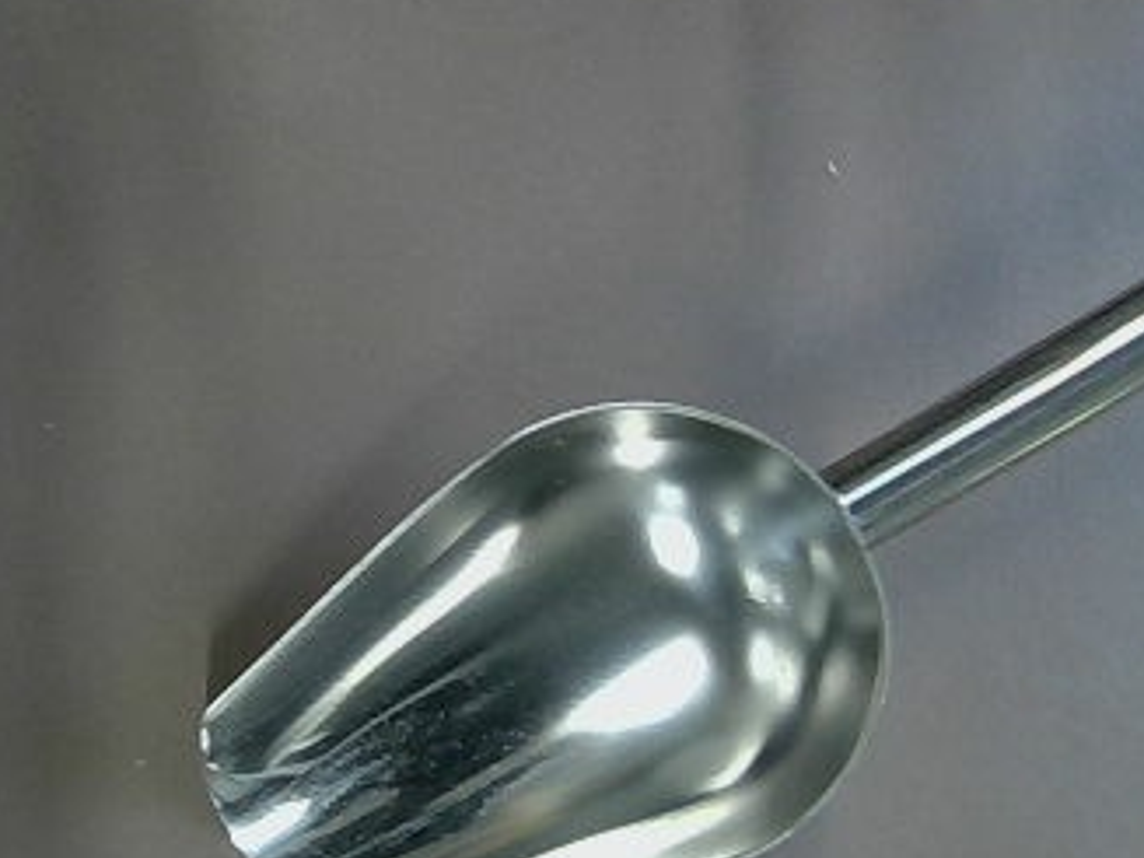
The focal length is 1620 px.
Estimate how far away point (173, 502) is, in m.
0.362
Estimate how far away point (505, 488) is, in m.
0.330
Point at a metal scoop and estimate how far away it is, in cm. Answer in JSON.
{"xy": [592, 684], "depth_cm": 33.9}
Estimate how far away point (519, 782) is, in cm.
34.3
